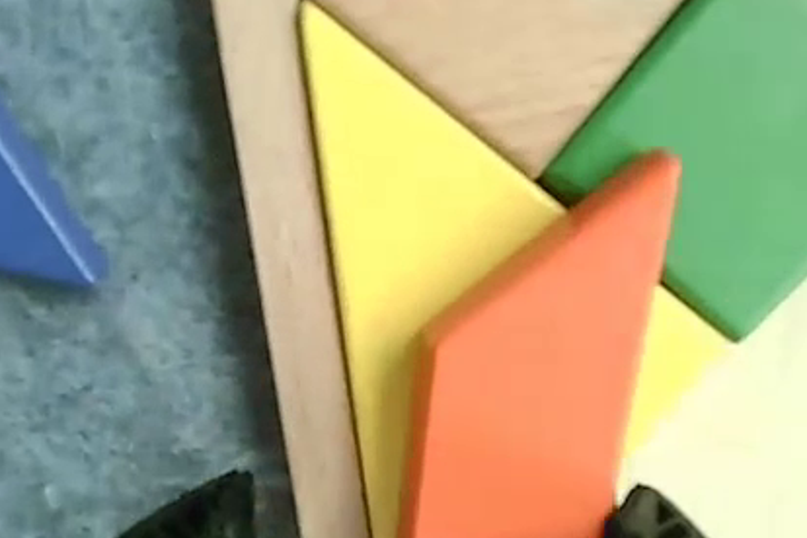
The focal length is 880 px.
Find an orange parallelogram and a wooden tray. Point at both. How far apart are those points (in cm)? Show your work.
Orange parallelogram: at (527, 414), depth ≈ 10.8 cm
Wooden tray: at (256, 158), depth ≈ 10.4 cm
Offset in the image plane ≈ 4.5 cm
Depth offset = 10.8 - 10.4 = 0.4 cm
Total distance = √(offset in the image plane² + depth offset²) = √(4.5² + 0.4²) = 4.5 cm
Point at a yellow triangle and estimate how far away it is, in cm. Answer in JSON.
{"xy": [400, 197], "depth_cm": 10.5}
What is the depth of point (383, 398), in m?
0.113
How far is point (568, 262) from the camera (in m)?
0.101
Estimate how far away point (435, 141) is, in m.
0.104
